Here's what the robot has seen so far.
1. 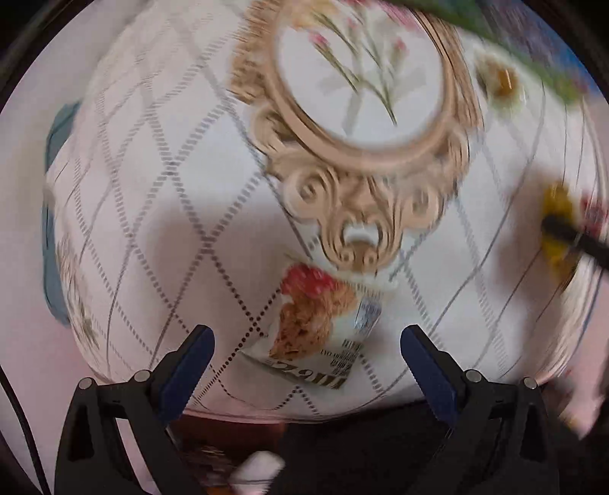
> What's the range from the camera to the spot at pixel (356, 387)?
5.4 in
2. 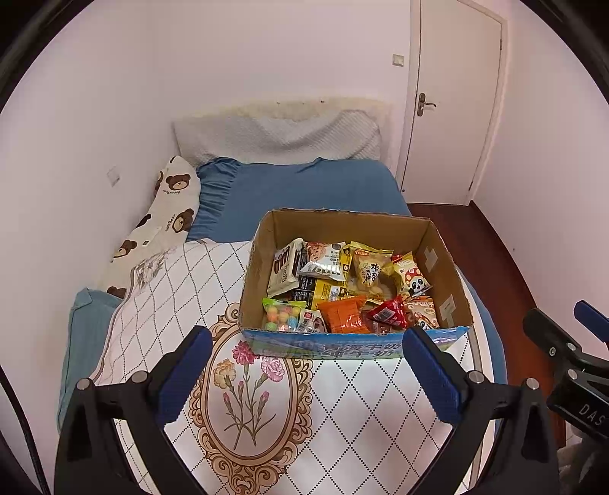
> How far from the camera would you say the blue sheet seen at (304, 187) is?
50.4 in
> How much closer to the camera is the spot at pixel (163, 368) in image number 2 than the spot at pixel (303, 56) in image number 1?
1.8 in
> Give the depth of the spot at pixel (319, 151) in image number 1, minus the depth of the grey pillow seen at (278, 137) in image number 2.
-49.6 in
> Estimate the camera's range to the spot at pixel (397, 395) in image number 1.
5.4 in
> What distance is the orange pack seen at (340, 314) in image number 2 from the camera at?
13.5 in
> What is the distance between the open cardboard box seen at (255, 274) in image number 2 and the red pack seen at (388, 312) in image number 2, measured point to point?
8.4 in
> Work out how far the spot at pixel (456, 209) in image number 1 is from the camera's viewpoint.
4.8 in
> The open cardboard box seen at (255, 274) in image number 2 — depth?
14.2 in
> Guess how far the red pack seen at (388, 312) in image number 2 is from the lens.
13.4 in
